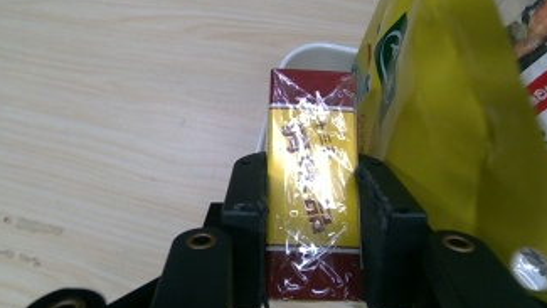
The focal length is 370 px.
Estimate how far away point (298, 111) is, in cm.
10.6
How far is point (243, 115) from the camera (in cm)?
30.5
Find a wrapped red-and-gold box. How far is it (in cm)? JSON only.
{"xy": [312, 180], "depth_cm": 9.7}
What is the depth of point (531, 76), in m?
0.162
